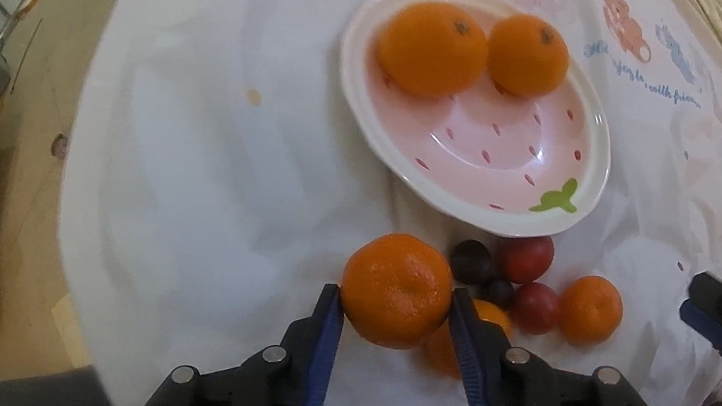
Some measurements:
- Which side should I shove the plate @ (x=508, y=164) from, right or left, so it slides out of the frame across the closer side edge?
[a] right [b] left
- b
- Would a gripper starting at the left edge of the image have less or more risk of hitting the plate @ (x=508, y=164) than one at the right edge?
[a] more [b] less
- b
